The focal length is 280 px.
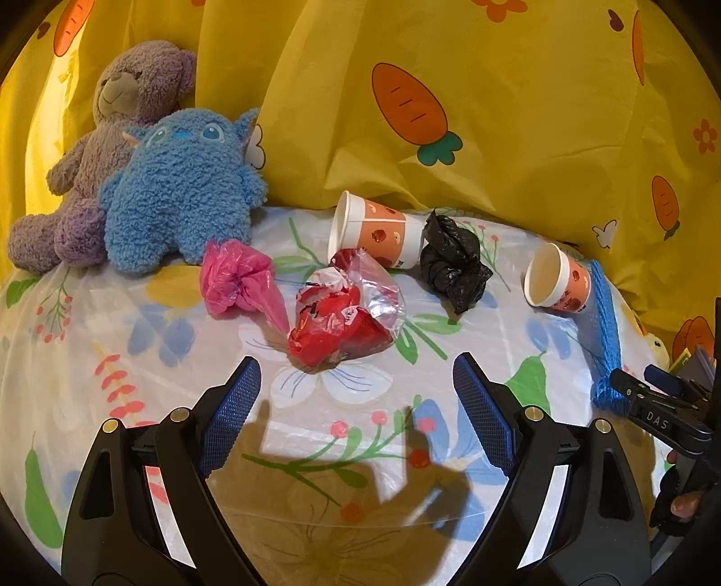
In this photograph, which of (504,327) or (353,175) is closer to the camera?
(504,327)

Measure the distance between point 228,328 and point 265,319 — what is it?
0.031 meters

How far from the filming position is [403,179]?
37.2 cm

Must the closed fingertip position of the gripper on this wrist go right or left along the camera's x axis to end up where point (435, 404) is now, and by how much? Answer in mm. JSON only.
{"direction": "right", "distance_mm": 55}

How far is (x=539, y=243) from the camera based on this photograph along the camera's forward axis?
1.131 ft

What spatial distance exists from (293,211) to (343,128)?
116 mm

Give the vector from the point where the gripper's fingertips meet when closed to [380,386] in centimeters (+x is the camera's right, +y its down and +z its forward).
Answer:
(1.7, 3.4, 5.1)

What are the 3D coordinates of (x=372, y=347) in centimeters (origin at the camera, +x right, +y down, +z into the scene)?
(1.1, 4.3, 19.0)

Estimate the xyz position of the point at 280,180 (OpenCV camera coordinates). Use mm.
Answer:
(-87, -122, 290)

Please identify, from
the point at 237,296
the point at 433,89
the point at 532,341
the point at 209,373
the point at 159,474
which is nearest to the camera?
the point at 159,474

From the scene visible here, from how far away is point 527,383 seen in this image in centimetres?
19.1

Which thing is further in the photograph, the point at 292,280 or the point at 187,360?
the point at 292,280

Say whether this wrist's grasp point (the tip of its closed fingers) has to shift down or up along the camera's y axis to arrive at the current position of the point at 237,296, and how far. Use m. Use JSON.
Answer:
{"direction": "up", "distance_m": 0.027}

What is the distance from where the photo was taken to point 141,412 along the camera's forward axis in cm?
12.8

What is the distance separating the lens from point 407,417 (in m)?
0.165

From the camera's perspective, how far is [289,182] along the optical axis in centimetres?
28.9

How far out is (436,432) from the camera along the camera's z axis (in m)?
0.158

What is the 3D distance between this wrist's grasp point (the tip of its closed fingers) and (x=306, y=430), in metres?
0.064

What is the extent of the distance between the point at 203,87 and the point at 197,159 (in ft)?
0.454

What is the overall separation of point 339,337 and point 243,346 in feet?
0.258

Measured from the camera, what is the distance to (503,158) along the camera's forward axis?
0.304 metres

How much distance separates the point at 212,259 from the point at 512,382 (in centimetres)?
25.9

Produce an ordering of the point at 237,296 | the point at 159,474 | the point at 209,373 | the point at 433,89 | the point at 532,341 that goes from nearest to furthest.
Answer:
the point at 159,474
the point at 209,373
the point at 237,296
the point at 532,341
the point at 433,89

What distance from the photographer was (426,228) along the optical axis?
0.238 m

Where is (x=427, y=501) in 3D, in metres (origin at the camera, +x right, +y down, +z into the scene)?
(0.042, 0.126, 0.121)

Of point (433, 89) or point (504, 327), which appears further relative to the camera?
point (433, 89)

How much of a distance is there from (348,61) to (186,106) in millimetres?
286
